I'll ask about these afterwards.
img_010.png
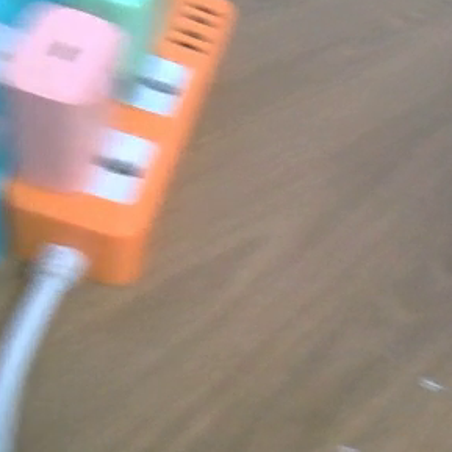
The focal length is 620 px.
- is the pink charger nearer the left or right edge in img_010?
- Left.
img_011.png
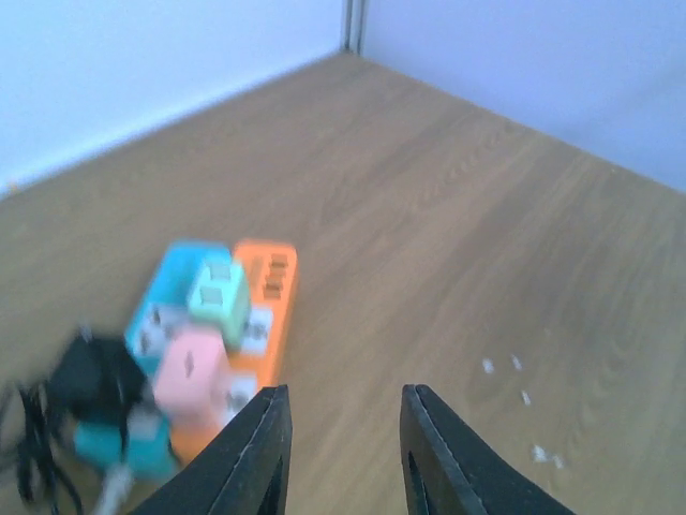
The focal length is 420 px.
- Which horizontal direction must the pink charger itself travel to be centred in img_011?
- Right.
